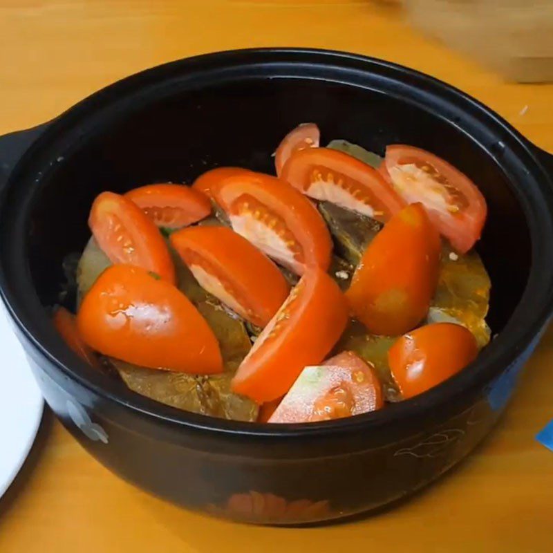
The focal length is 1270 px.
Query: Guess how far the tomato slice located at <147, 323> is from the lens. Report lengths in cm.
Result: Approximately 52.4 cm.
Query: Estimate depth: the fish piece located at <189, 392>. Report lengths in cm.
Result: Approximately 53.1 cm.
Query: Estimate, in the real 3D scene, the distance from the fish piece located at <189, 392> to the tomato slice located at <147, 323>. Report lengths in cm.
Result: Approximately 3.4 cm.
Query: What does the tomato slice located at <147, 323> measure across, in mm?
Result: Approximately 37 mm.
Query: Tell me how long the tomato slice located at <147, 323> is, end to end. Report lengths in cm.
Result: Approximately 6.3 cm.
